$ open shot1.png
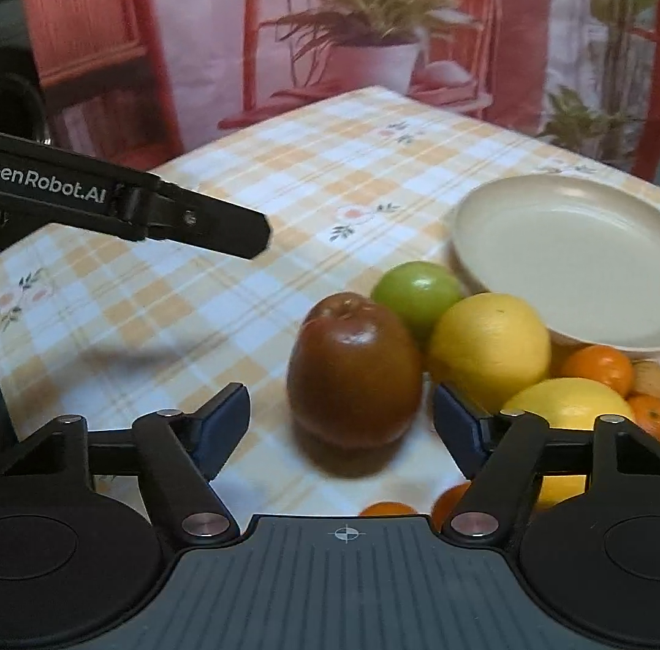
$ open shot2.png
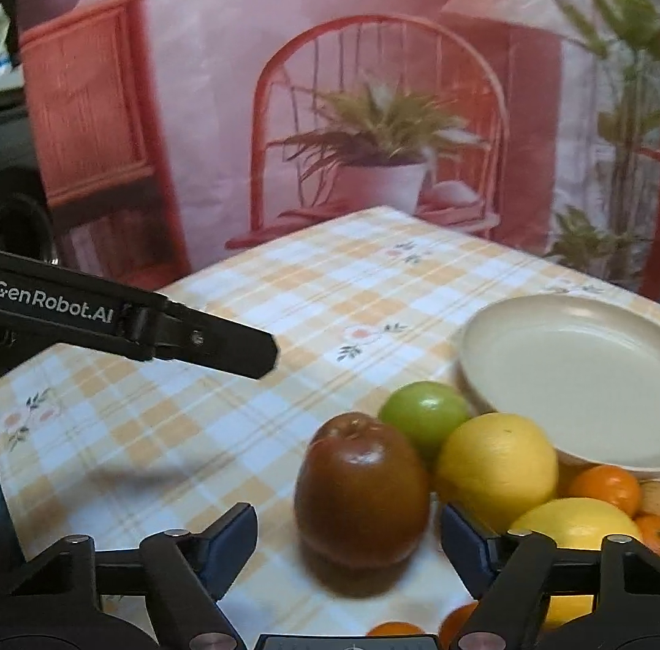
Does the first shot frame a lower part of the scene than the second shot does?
yes
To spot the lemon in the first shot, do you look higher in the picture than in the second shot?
yes
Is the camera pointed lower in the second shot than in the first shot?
no
